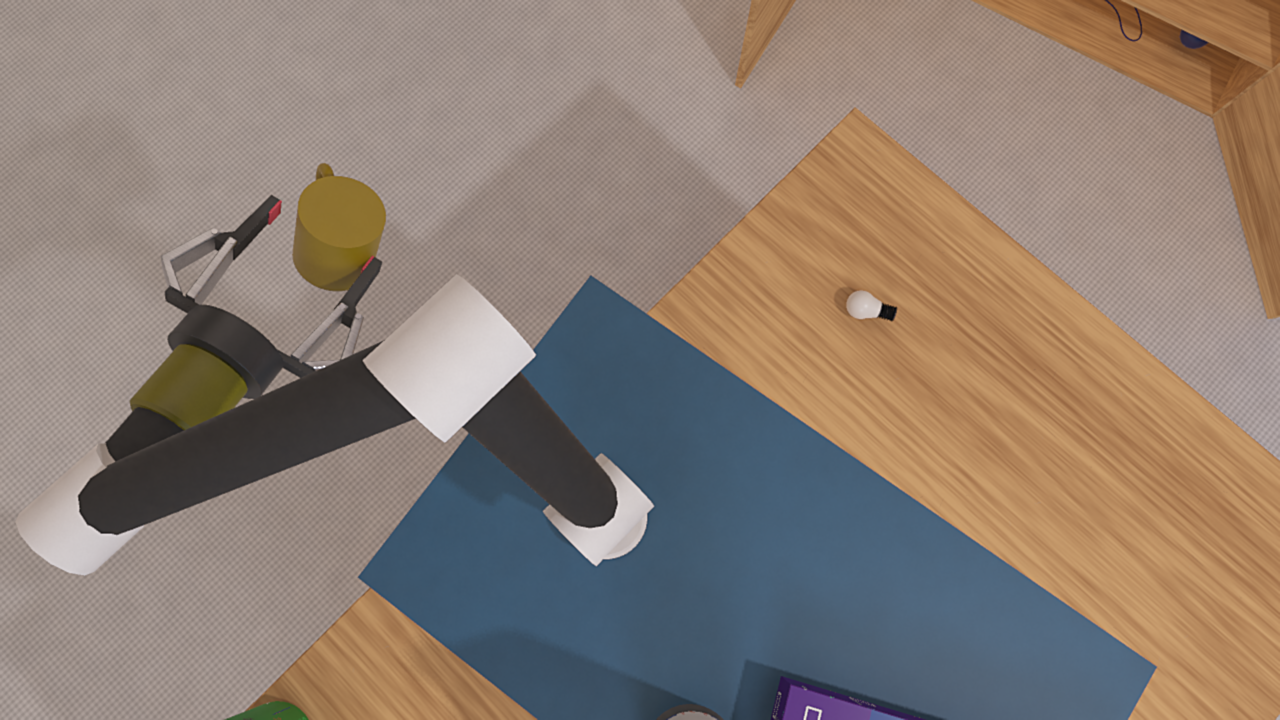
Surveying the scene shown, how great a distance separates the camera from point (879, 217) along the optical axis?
90.6cm

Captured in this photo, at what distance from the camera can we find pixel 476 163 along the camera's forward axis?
162.7cm

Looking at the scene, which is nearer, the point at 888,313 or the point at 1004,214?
the point at 888,313

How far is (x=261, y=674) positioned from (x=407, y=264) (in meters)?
0.753

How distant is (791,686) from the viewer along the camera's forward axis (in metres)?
0.746

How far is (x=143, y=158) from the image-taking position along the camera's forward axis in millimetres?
1632

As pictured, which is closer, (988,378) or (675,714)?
(675,714)

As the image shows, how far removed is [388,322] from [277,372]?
913mm

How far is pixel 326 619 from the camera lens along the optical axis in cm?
143.7

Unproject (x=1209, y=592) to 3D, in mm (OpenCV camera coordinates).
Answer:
(552, 225, 817)

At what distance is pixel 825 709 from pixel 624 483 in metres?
0.288

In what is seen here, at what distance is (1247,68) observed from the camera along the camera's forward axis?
1.593m

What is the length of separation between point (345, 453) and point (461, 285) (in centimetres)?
117.2

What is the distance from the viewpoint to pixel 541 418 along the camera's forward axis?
1.662 feet

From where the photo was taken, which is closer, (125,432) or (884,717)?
(125,432)

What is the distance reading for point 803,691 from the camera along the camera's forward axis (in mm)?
745

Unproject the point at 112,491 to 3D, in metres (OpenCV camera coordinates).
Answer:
(-0.335, 0.083, 0.535)

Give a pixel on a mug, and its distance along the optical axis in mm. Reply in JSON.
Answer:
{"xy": [336, 230], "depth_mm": 693}
